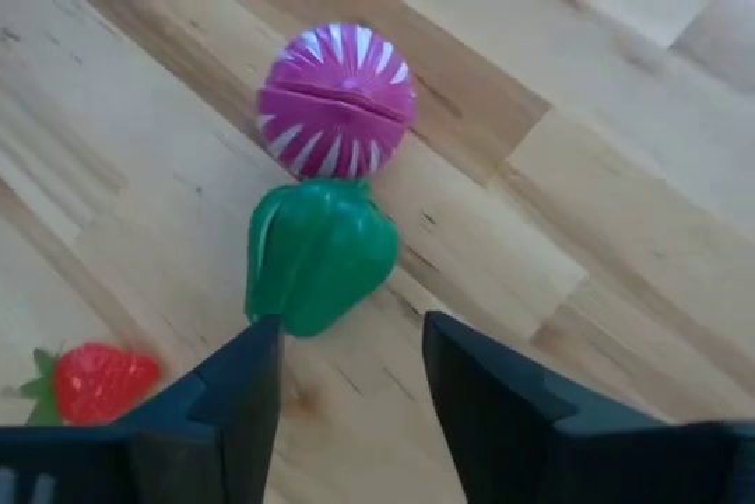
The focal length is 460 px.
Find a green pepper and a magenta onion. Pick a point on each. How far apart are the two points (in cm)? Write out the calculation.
Green pepper: pixel (322, 259), depth ≈ 14.1 cm
Magenta onion: pixel (336, 102), depth ≈ 14.3 cm
Gap in the image plane ≈ 4.9 cm
Depth gap = 14.3 - 14.1 = 0.2 cm
Total distance = √(gap in the image plane² + depth gap²) = √(4.9² + 0.2²) = 4.9 cm
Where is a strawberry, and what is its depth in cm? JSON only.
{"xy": [106, 381], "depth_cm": 16.3}
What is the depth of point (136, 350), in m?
0.184
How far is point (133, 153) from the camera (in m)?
0.199
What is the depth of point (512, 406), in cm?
6.7
